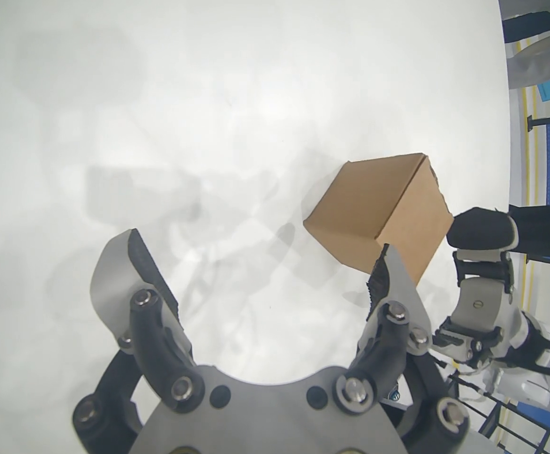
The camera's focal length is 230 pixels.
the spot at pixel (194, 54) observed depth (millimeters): 151
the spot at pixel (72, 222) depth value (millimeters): 131
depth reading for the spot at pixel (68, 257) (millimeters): 132
